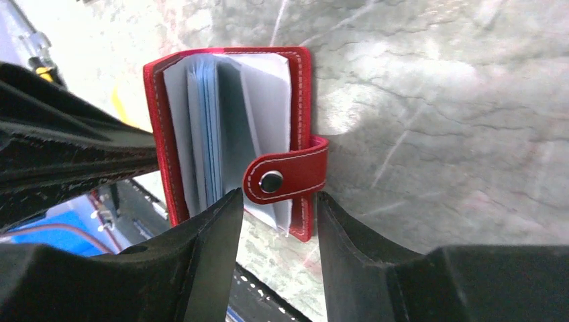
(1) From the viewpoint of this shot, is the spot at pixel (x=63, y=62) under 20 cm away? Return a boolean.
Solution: false
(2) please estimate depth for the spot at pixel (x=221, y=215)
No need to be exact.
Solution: 10 cm
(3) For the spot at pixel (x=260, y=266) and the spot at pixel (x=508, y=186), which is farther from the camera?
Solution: the spot at pixel (x=260, y=266)
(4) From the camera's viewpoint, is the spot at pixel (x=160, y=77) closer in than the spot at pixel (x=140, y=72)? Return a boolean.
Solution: true
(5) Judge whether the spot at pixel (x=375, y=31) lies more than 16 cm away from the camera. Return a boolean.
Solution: false
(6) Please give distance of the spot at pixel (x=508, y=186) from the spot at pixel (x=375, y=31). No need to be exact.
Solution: 7 cm
